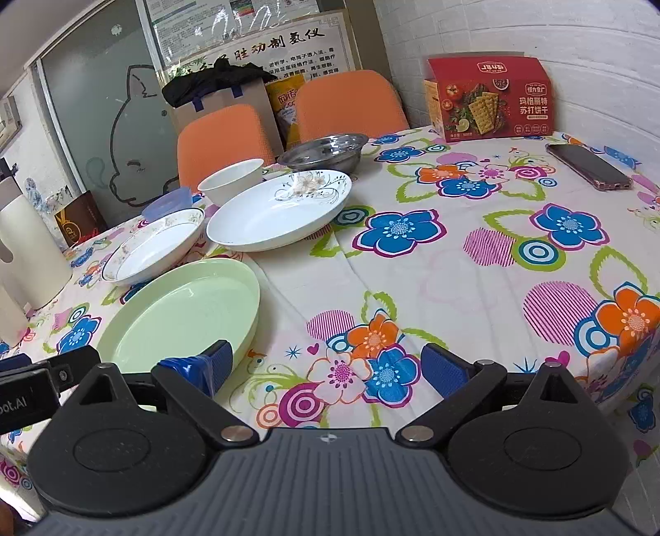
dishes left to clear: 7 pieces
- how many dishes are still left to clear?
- there are 7 pieces left to clear.
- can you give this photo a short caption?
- a gripper reaches toward dishes on a table with a bright flowery tablecloth.
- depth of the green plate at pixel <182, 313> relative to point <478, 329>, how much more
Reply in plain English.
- The additional distance from the camera to the green plate at pixel <182, 313>, beyond point <478, 329>, is 9.1 cm.
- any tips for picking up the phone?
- grip its edges gently, don't press the screen
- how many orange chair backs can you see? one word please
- two
